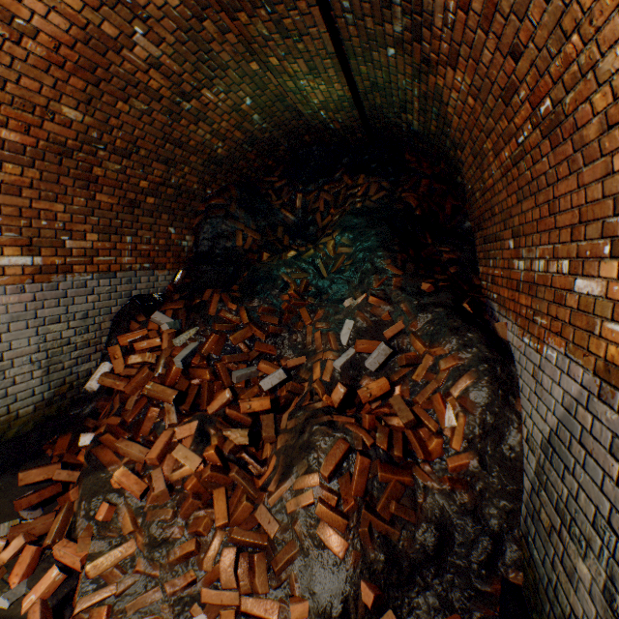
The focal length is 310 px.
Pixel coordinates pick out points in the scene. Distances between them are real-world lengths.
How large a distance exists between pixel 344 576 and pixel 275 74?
4.79m

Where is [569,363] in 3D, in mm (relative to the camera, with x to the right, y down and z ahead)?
(1455, 301, 1734)

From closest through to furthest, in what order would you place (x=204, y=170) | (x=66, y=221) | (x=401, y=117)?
(x=66, y=221) → (x=401, y=117) → (x=204, y=170)

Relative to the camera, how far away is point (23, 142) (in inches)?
109

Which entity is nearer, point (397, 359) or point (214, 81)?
point (397, 359)

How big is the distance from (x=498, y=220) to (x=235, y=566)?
3.84 meters

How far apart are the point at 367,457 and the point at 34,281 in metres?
3.65

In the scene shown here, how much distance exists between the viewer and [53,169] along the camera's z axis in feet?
10.1

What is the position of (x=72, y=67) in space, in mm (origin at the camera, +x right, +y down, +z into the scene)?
(-2051, -2093, 2674)

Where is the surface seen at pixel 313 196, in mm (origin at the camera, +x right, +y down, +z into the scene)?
(81, -2089, 5738)

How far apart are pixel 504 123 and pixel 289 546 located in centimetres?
360

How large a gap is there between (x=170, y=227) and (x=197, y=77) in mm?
2064

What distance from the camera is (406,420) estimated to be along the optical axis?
2.71m

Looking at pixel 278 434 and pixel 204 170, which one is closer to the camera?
pixel 278 434

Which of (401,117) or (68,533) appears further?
(401,117)

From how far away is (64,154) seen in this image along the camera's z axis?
3086 mm

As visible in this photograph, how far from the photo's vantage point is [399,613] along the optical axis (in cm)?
210

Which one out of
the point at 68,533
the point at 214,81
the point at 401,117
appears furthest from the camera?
the point at 401,117

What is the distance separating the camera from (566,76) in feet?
4.99

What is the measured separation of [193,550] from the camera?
2328 mm

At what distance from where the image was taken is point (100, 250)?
3768 millimetres

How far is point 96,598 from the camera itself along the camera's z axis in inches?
89.1

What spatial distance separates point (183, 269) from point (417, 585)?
4.81 meters
